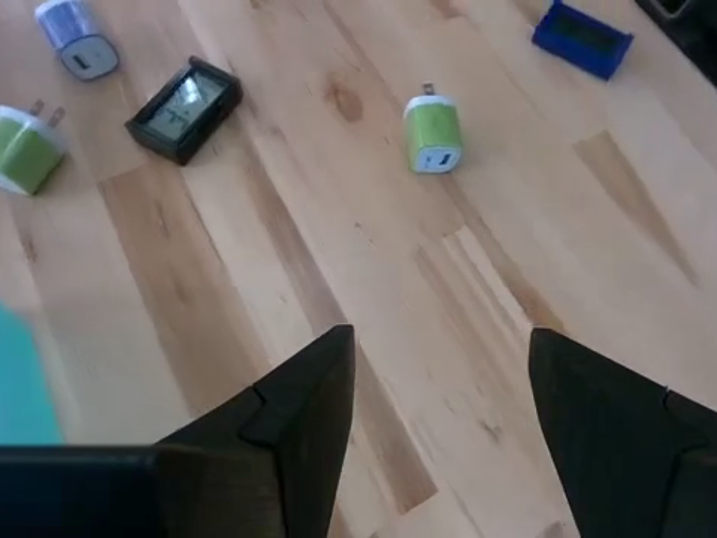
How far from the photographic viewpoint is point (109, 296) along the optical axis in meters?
0.26

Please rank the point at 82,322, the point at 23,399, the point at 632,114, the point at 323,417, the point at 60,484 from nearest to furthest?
the point at 60,484 < the point at 323,417 < the point at 23,399 < the point at 82,322 < the point at 632,114

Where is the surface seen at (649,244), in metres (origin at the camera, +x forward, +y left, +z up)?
(0.279, -0.177, 0.015)

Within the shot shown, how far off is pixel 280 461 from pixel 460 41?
1.117 feet

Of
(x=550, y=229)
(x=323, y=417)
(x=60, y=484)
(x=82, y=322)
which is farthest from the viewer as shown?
(x=550, y=229)

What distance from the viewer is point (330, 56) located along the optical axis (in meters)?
0.33

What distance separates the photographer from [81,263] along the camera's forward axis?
26.5 centimetres

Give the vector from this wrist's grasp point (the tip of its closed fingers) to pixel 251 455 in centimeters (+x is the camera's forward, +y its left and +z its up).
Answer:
(-5.1, 3.2, -0.2)

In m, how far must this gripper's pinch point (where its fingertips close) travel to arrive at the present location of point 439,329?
0.15

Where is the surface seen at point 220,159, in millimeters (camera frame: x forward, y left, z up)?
(292, 80, 64)

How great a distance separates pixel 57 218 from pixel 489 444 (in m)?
0.26

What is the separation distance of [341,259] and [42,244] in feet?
0.52

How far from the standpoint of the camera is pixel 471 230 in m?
0.28

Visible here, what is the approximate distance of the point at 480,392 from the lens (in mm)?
244

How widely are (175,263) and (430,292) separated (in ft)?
0.45

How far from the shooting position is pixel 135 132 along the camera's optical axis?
281 millimetres

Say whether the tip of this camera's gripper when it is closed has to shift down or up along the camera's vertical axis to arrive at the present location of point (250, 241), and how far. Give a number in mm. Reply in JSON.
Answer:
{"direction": "up", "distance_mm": 35}

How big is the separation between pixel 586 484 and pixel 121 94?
0.33 meters

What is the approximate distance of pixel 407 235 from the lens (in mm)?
277

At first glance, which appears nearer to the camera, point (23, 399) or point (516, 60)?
point (23, 399)

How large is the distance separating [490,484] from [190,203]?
218mm

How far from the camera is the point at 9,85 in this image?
0.31m

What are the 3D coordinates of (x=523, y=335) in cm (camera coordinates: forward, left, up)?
(25.6, -9.0, -3.6)

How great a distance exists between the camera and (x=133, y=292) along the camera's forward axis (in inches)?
10.23

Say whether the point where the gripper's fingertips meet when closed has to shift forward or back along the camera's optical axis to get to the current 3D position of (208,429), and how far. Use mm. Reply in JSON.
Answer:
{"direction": "back", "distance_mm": 43}

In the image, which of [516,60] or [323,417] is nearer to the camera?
[323,417]

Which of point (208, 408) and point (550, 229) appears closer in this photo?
point (208, 408)
